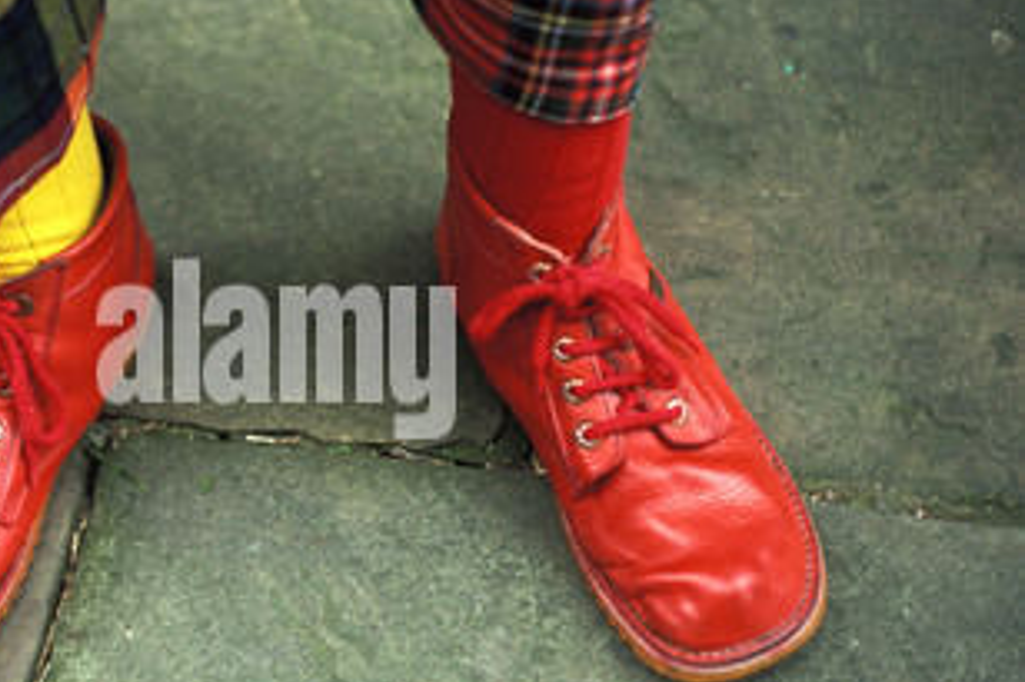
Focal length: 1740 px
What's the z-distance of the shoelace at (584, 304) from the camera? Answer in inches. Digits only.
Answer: 27.9
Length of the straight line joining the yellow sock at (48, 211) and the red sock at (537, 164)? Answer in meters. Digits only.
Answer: 0.192
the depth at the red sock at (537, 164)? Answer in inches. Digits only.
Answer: 25.9
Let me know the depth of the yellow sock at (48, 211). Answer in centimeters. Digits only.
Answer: 68.7
